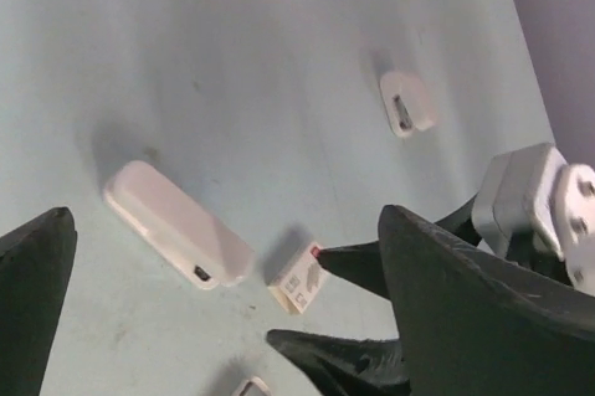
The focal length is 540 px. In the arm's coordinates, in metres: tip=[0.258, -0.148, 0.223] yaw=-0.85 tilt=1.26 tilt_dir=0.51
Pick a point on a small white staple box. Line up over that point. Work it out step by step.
Small white staple box: pixel (295, 288)
Where the gripper would land: (38, 277)
Offset right in the picture ≈ 0.186 m
Offset up in the picture ≈ -0.001 m
Picture right, in the arm's axes = (cos(yaw), sin(yaw)) = (cos(-0.85), sin(-0.85)) = (0.660, -0.751)
Picture up, in the arm's axes = (-sin(yaw), cos(yaw)) = (0.751, 0.660)
Move = offset right · picture right + offset up · picture up = 0.186 · (0.660, -0.751) + (-0.001) · (0.751, 0.660) = (0.122, -0.140) m
New position = tip + move = (0.258, -0.148) + (0.122, -0.140) = (0.380, -0.288) m
Distance to move = √(0.122² + (-0.140)²) = 0.186 m
Lined up before moving (within 0.02 m)? 0.186 ≥ 0.02, so no
